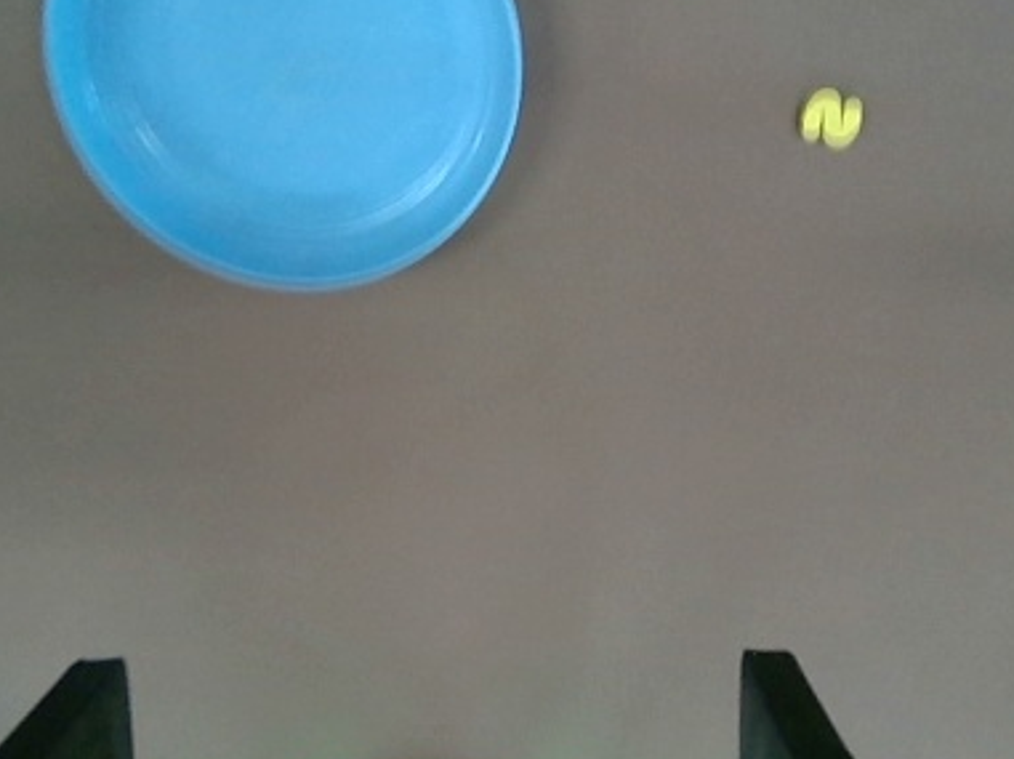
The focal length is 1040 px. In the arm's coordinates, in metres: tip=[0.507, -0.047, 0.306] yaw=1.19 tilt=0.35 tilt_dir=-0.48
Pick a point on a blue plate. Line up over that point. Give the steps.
Blue plate: pixel (280, 38)
Going straight down, the gripper lands at: (504, 130)
Gap right in the picture ≈ -0.095 m
Gap up in the picture ≈ 0.035 m
Picture right, in the arm's axes = (cos(yaw), sin(yaw)) = (cos(1.19), sin(1.19)) = (0.372, 0.928)
Picture up, in the arm's axes = (-sin(yaw), cos(yaw)) = (-0.928, 0.372)
Move = gap right × picture right + gap up × picture up = -0.095 × (0.372, 0.928) + 0.035 × (-0.928, 0.372) = (-0.068, -0.075) m
New position = tip + move = (0.507, -0.047) + (-0.068, -0.075) = (0.439, -0.122) m
Length of the move = √((-0.068)² + (-0.075)²) = 0.101 m
Already lined up (within 0.02 m)? 0.101 ≥ 0.02, so no
